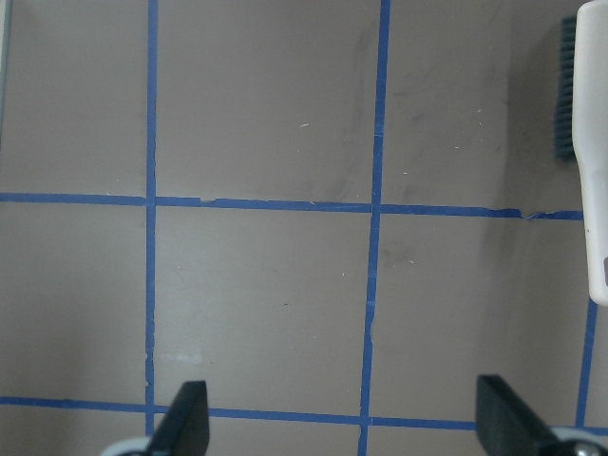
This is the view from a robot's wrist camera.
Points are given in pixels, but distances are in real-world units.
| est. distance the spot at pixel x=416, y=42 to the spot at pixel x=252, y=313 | 33.7cm |
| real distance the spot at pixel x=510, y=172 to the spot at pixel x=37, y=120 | 51.1cm |
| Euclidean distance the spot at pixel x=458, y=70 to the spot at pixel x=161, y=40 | 31.2cm |
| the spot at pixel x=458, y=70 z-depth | 45.4cm |
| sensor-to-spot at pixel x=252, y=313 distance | 48.9cm |
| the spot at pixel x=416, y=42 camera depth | 45.3cm |
